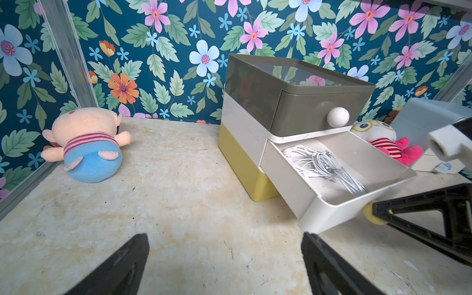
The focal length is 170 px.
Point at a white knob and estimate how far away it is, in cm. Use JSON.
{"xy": [338, 115], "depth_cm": 24.2}
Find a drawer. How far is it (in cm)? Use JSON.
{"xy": [323, 205], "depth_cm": 18.0}
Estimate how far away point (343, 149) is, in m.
0.313
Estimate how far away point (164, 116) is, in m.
0.572
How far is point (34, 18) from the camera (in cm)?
36.5
